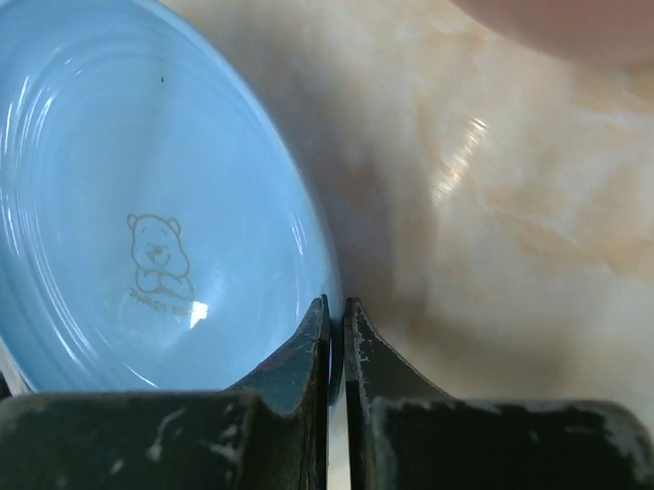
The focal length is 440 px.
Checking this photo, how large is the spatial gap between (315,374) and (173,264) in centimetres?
11.8

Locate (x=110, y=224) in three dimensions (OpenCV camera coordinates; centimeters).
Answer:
(-9.4, -0.9, 19.7)

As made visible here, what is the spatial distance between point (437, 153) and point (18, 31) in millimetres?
159

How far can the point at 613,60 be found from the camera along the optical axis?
0.332 ft

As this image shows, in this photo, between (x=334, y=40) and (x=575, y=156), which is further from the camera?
(x=334, y=40)

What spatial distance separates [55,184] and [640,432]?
22.6 cm

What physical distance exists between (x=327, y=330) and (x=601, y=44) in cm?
9.8

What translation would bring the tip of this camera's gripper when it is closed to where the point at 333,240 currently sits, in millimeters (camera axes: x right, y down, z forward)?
(-2, -23, 8)

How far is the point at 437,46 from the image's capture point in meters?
0.129

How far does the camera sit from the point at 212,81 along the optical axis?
149mm

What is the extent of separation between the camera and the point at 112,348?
21.9 centimetres

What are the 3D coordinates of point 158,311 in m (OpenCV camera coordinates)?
(-0.074, 0.030, 0.200)

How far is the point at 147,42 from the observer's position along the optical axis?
155 millimetres

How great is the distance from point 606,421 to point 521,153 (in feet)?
0.317

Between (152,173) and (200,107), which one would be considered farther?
(152,173)

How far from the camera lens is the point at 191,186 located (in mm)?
170

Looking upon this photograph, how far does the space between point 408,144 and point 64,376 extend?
0.202m

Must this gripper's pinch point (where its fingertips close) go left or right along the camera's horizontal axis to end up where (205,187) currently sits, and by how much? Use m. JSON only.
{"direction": "left", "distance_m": 0.050}

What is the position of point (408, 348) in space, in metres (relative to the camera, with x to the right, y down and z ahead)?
(0.026, 0.033, 0.140)

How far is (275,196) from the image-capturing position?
15.2cm

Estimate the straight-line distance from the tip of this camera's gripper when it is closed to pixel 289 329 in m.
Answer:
0.023

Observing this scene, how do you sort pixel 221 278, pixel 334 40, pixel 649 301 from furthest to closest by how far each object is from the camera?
pixel 221 278 → pixel 334 40 → pixel 649 301

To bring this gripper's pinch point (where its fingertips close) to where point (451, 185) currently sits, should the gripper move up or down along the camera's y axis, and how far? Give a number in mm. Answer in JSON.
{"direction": "up", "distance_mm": 39}

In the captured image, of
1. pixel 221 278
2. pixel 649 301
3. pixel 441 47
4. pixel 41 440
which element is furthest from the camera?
pixel 221 278

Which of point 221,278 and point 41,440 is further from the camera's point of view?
point 221,278

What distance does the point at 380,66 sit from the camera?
14.1 cm

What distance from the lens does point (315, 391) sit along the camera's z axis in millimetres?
76
